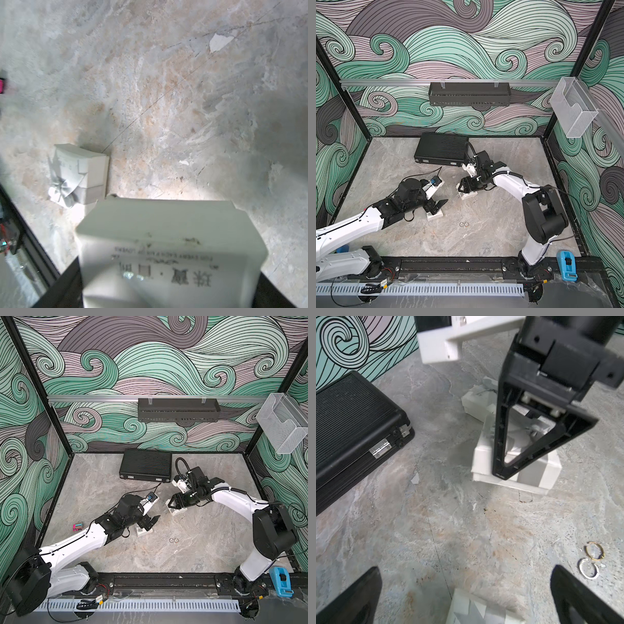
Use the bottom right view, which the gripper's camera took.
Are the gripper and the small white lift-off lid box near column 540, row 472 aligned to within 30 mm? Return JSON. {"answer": false}
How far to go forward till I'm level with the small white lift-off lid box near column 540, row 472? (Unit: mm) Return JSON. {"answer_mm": 69}
